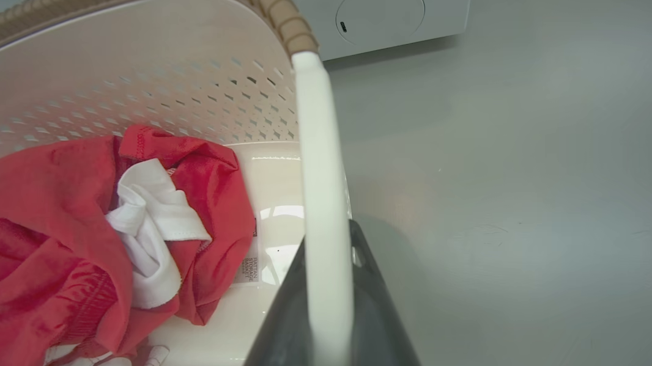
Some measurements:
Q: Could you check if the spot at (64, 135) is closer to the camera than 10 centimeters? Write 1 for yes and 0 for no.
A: 0
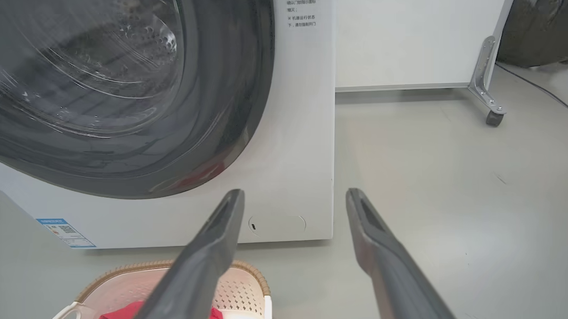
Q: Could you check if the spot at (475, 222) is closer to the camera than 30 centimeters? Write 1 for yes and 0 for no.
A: 0
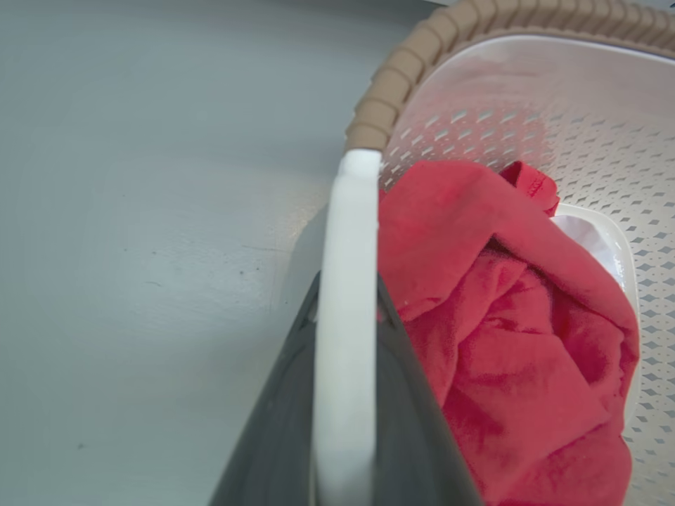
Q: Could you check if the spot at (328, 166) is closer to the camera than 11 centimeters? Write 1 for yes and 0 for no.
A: 0
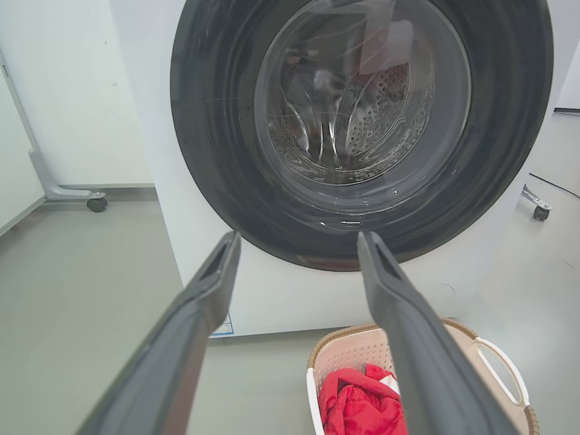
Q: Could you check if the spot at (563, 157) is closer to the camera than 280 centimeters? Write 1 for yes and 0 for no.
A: 1
